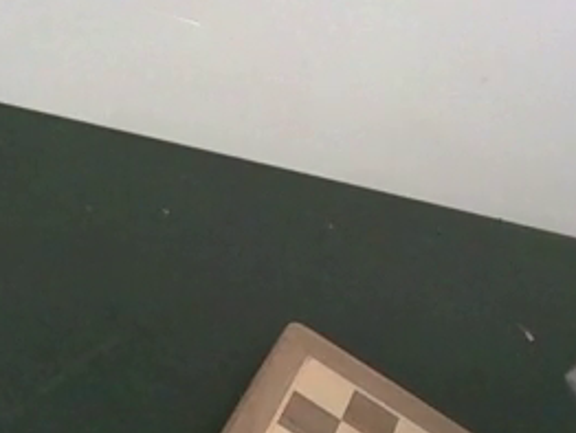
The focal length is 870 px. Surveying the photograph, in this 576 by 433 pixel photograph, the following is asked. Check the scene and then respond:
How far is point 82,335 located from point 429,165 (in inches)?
16.30

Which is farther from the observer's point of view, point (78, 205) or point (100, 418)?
point (78, 205)

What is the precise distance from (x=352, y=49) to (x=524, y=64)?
151 mm

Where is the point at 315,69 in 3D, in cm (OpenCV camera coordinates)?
(2.0, -11.0, 68.2)

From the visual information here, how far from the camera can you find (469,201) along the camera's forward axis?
820mm

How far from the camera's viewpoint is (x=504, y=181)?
81.6 cm

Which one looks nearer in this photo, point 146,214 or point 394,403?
point 394,403

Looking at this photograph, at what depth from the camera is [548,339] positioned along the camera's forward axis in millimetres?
668

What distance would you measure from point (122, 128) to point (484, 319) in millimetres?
310

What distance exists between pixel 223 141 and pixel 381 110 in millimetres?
132

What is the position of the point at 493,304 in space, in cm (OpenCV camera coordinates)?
(15.8, 6.9, 67.2)

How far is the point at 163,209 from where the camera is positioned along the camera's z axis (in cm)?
57.4

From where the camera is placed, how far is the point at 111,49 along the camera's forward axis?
0.626 meters

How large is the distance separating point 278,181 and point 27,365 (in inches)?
11.40

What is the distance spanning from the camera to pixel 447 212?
0.753m

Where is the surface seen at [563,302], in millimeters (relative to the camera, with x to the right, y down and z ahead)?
(230, 72, 728)

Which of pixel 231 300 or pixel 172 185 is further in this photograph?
pixel 172 185

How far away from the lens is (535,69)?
736mm

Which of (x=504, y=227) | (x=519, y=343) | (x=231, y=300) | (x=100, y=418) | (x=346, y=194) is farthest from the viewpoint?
(x=504, y=227)

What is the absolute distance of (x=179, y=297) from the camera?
0.514 m

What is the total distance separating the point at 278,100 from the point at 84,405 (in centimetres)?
34.1

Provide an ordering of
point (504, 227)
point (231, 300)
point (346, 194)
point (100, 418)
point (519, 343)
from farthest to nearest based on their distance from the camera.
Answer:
point (504, 227) > point (346, 194) > point (519, 343) > point (231, 300) > point (100, 418)

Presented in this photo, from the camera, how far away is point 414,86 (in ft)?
2.349
